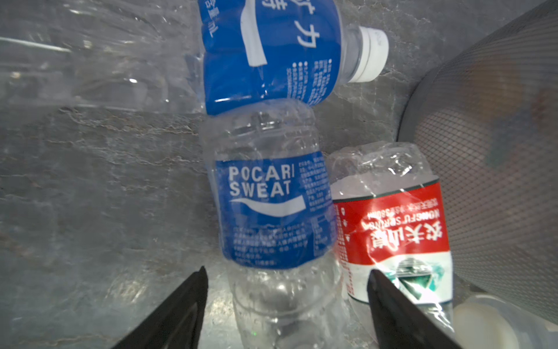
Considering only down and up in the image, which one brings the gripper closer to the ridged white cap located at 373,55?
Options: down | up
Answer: up
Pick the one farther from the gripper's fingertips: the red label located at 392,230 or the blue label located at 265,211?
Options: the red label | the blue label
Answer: the red label
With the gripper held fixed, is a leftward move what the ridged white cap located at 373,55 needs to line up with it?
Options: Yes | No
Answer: Yes
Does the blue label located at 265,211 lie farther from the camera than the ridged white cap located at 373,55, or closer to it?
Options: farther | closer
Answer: closer
